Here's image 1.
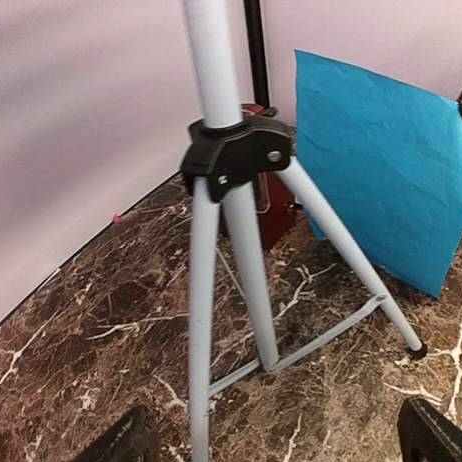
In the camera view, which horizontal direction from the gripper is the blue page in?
right
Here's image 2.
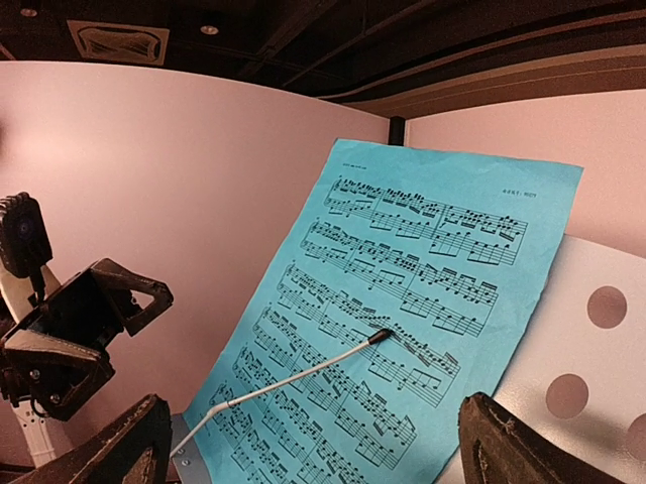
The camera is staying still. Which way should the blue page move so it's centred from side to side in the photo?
left
